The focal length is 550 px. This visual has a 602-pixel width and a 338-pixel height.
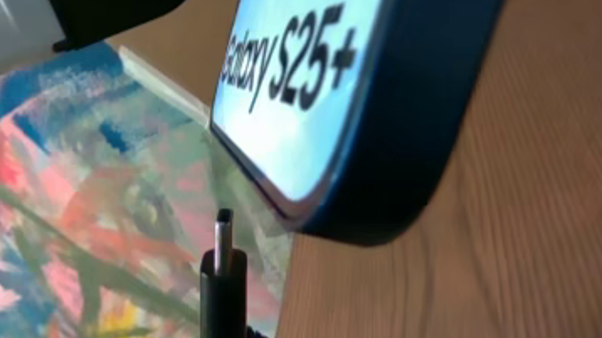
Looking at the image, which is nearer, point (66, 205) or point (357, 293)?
point (357, 293)

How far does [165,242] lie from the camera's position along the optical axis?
3.277 feet

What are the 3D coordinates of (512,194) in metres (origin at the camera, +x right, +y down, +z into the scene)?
(0.159, 0.020, 0.452)

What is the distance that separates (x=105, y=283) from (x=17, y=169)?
0.31 m

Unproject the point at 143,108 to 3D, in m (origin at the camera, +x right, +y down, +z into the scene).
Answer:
(-0.248, -0.096, 0.836)

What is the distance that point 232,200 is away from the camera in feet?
3.01

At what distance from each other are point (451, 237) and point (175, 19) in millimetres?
468

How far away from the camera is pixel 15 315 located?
1206 mm

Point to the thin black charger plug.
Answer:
(221,242)

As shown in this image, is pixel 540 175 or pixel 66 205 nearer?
pixel 540 175

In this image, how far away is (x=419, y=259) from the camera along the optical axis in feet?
1.61

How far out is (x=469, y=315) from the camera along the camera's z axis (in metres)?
0.41

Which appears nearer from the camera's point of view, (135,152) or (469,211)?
(469,211)

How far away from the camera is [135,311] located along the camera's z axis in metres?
1.13

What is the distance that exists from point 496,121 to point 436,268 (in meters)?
0.15

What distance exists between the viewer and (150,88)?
0.81m

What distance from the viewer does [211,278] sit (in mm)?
80

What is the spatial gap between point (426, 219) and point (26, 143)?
0.71 metres
